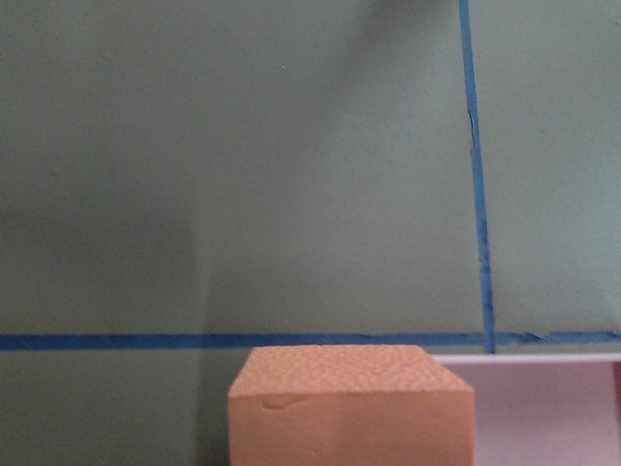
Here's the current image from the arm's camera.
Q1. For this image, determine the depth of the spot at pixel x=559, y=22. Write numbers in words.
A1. four hundred forty-seven millimetres

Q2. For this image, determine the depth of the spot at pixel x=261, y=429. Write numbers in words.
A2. one hundred sixty-five millimetres

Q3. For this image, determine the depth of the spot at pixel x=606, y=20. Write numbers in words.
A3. four hundred sixty-six millimetres

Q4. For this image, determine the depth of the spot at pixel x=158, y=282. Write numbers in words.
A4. three hundred one millimetres

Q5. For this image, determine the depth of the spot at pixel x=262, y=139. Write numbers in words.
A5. three hundred forty millimetres

